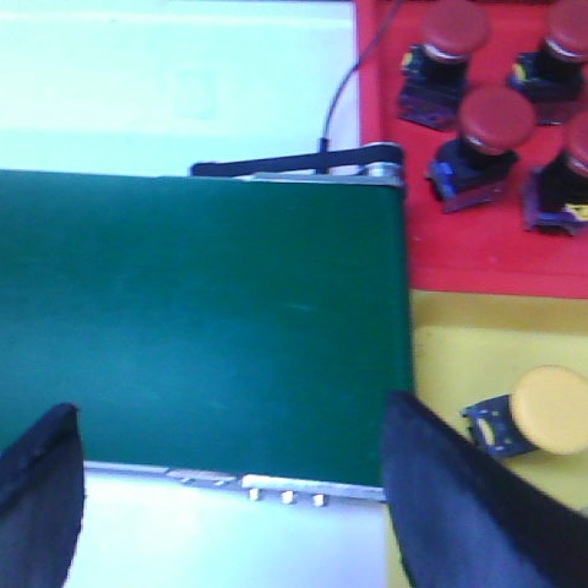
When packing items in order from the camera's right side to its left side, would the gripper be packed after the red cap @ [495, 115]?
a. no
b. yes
b

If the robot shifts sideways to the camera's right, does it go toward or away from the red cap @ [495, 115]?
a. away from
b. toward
b

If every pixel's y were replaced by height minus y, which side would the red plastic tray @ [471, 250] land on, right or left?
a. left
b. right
b

